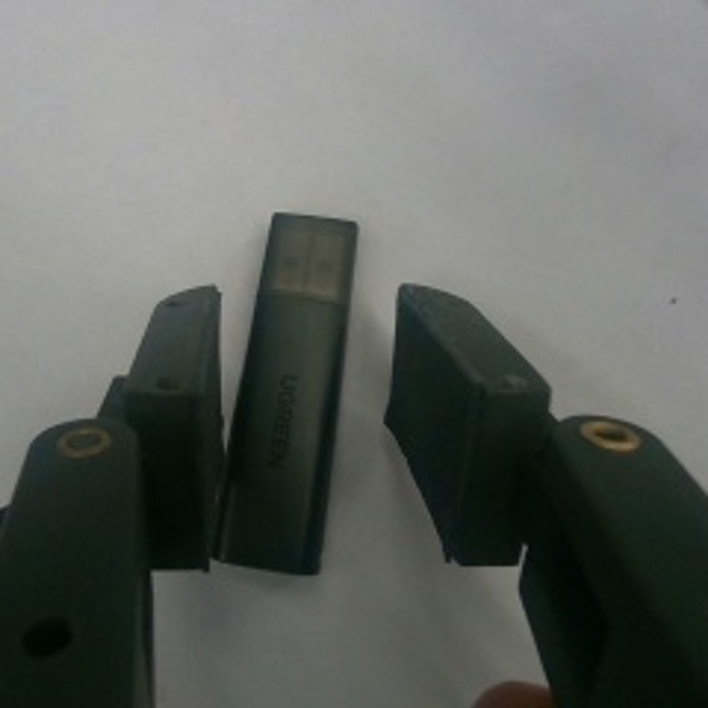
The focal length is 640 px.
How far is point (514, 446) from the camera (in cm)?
7.4
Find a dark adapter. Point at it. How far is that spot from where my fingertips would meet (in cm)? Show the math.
Where the fingertips would meet: at (312, 391), depth ≈ 11.2 cm
Dark adapter: at (281, 441), depth ≈ 10.6 cm
Ahead = object depth − fingertip depth = 10.6 − 11.2 = -0.6 cm
Right of the fingertips ≈ -0.5 cm
Down from the fingertips ≈ 0.8 cm
Total distance = √(ahead² + right² + down²) = √((-0.6)² + (-0.5)² + 0.8²) = 1.1 cm
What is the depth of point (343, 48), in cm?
12.9
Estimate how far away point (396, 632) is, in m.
0.106
